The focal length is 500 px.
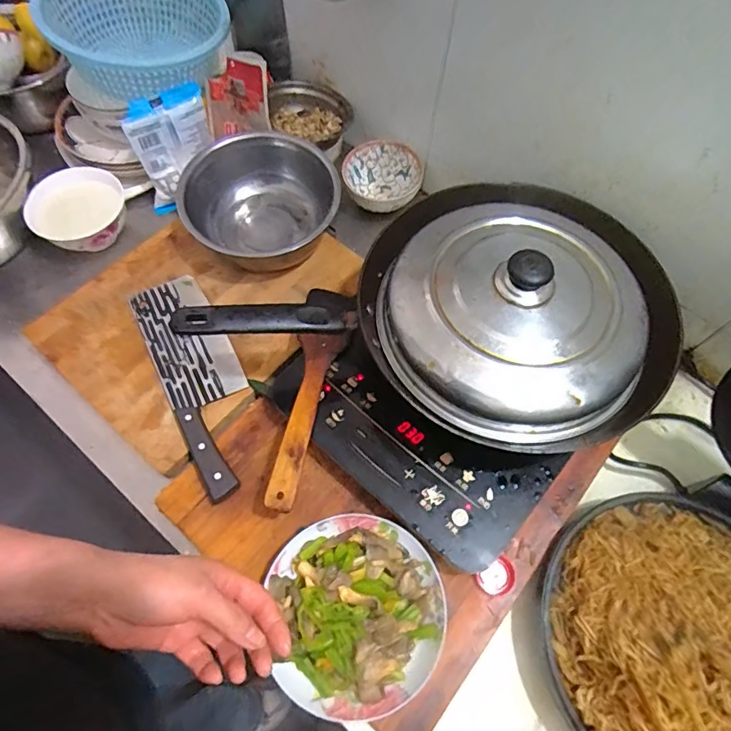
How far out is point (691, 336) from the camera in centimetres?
63.3

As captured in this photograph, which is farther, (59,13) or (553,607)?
(59,13)

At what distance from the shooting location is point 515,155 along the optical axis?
23.70 inches

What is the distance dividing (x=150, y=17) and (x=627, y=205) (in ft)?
2.37

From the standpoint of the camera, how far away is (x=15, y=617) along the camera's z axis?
1.000 feet

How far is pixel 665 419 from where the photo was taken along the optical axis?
636 mm

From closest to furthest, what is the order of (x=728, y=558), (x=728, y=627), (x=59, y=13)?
(x=728, y=627)
(x=728, y=558)
(x=59, y=13)

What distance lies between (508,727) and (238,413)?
1.437ft

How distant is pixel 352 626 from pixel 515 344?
29.9cm

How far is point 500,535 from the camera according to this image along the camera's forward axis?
48.7cm

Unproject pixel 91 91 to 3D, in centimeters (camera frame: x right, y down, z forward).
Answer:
(-38.2, -38.3, 69.2)

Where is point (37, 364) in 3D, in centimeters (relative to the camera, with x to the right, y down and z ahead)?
(-41.8, -0.2, 63.0)

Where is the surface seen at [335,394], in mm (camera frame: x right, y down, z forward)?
(-33, 32, 553)

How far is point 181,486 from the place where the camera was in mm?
556

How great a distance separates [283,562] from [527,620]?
0.27 m

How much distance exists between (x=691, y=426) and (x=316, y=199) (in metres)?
0.57

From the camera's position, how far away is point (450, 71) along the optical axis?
0.61 m

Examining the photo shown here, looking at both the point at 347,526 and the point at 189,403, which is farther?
the point at 189,403

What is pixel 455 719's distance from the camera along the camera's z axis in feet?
1.66

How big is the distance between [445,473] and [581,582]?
0.567 ft

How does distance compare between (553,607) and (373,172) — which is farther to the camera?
(373,172)

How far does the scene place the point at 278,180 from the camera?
0.70 m

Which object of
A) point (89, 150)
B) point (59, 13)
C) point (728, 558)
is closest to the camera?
point (728, 558)
